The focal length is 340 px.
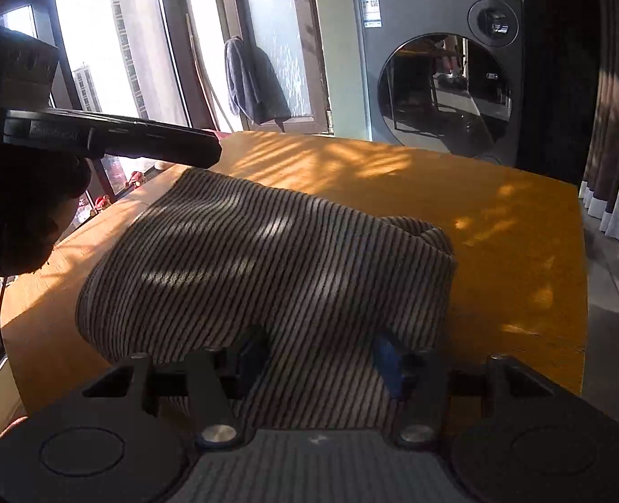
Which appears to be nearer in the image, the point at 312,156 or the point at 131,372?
the point at 131,372

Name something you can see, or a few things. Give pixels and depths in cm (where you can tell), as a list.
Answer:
- wooden table (517, 237): 26.6 cm
- black-and-white striped garment (260, 269)
- window (103, 39)

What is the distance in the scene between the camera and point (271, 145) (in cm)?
56.4

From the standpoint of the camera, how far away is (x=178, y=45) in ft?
4.054

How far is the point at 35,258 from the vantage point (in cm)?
17.4

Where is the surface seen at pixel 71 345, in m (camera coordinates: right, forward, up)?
(-0.224, 0.249, -0.086)

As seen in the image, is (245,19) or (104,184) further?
(245,19)

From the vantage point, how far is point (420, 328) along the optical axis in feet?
0.449

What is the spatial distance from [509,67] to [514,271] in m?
1.077

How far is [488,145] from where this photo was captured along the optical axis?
111.4cm

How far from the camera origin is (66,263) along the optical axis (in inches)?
14.67

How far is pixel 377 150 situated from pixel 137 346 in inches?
16.57

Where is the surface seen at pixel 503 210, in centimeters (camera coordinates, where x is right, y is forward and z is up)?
(19.7, 30.2, 4.3)

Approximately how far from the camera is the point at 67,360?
0.768 feet

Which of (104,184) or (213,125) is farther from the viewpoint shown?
(213,125)

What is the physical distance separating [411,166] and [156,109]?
4.681ft

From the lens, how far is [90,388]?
65mm

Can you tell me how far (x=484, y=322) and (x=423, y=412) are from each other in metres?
0.172
